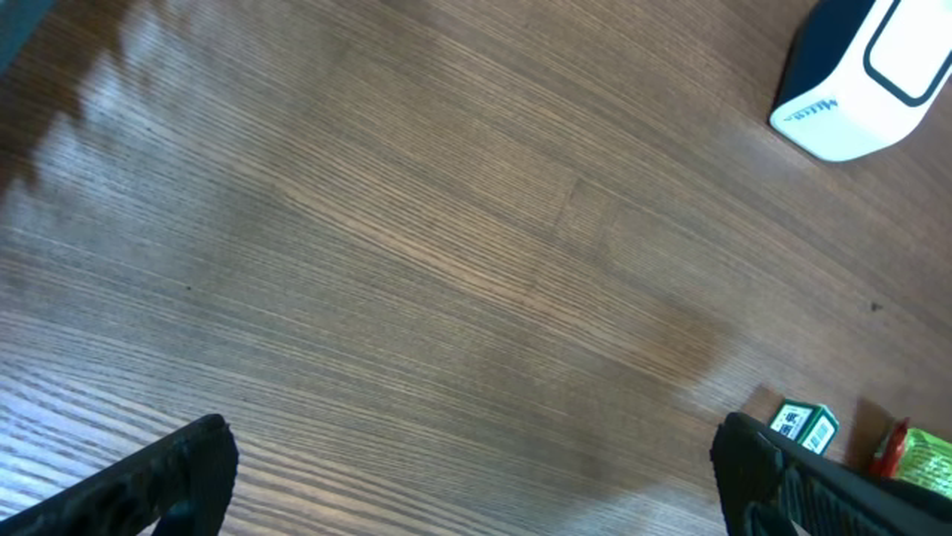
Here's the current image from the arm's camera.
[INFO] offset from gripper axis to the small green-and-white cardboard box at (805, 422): 243mm to the right, 183mm down
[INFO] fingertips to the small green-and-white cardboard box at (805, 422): 362mm
